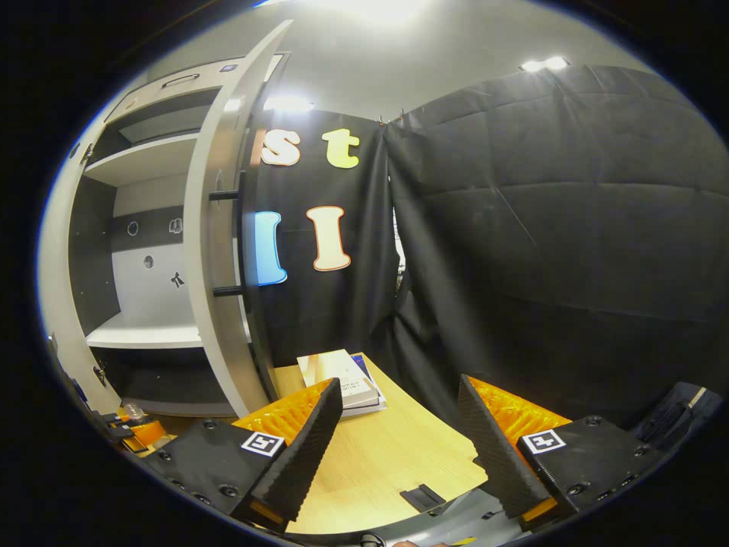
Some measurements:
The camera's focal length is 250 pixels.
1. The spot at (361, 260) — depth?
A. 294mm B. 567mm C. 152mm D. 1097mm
D
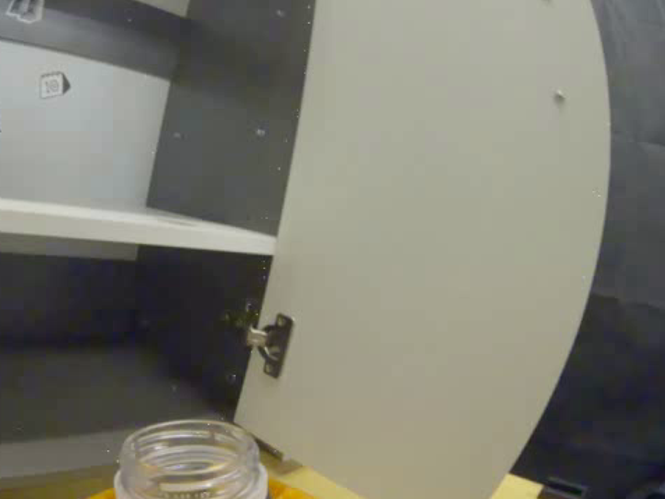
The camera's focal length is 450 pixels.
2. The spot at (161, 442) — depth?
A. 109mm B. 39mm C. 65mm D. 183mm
A
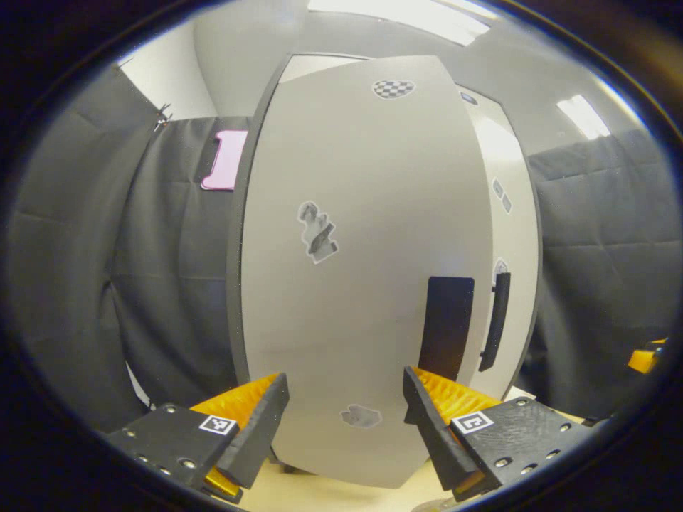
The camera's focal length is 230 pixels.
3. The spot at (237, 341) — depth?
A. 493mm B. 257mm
B
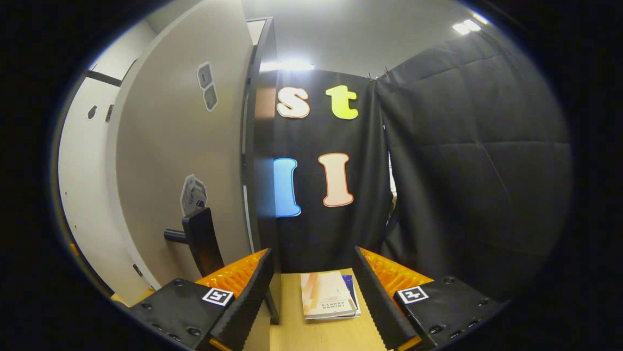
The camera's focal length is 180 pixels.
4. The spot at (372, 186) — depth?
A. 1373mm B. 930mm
B
